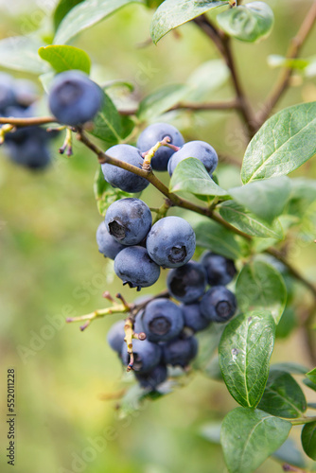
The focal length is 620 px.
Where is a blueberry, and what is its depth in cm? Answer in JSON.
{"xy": [75, 98], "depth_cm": 16.0}
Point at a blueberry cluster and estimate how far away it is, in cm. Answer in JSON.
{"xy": [177, 319], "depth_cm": 22.2}
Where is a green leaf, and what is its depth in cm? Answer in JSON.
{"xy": [247, 356], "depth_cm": 20.0}
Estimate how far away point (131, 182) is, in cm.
19.3
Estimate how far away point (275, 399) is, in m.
0.212
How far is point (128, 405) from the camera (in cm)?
25.0
